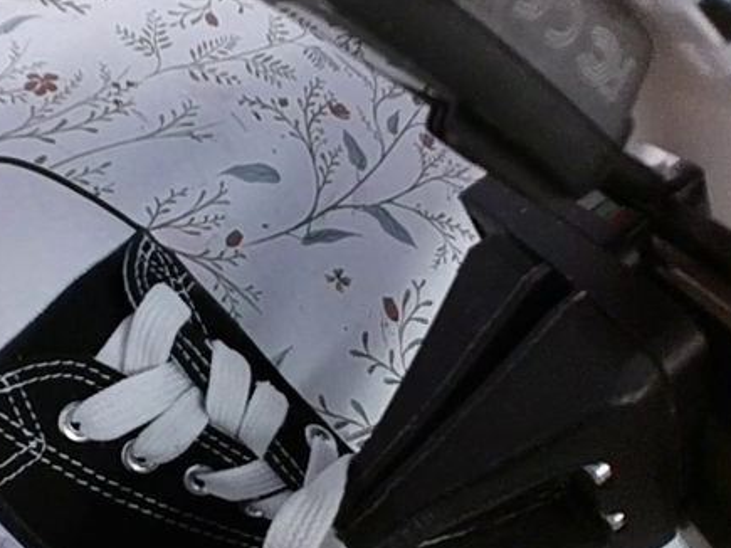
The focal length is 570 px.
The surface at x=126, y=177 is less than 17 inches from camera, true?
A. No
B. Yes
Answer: B.
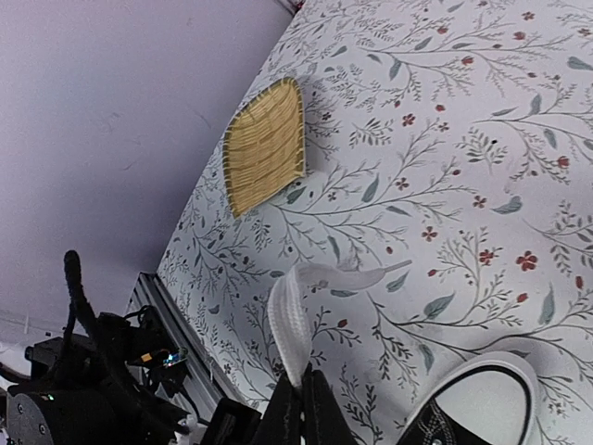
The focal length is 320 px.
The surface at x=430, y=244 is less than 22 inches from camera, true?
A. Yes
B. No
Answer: A.
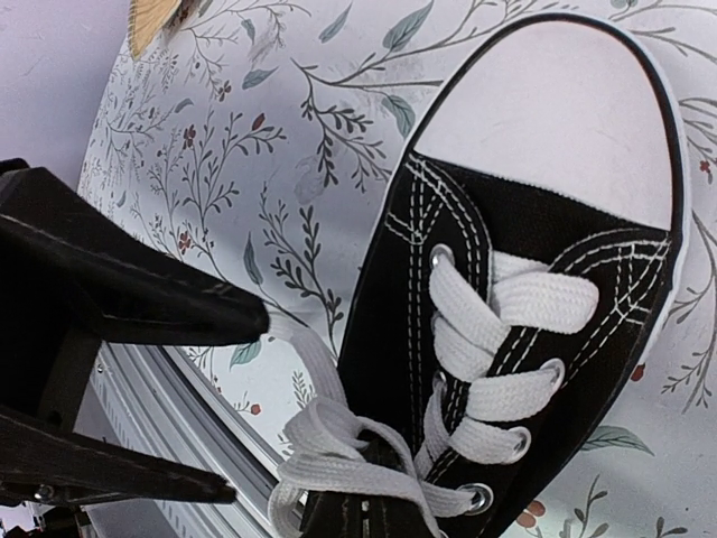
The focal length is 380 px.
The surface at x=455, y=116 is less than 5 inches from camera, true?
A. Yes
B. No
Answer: A.
